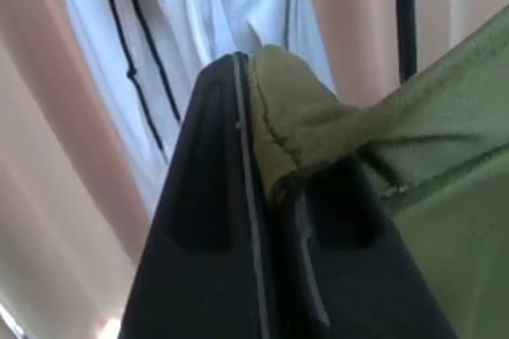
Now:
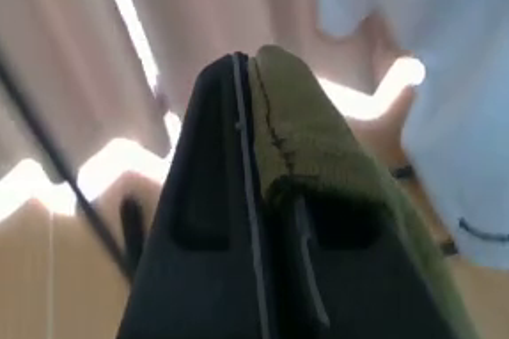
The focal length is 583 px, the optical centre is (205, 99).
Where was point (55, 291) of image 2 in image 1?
out of view
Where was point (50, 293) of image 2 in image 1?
out of view
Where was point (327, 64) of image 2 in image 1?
hidden
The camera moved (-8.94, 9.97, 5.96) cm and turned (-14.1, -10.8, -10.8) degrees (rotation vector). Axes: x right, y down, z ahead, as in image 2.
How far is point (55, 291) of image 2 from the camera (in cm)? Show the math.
Same point in image 1: out of view, so can't triangulate
Estimated depth ≈ 105.3 cm
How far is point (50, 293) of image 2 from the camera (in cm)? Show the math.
Same point in image 1: out of view, so can't triangulate
Estimated depth ≈ 105.2 cm
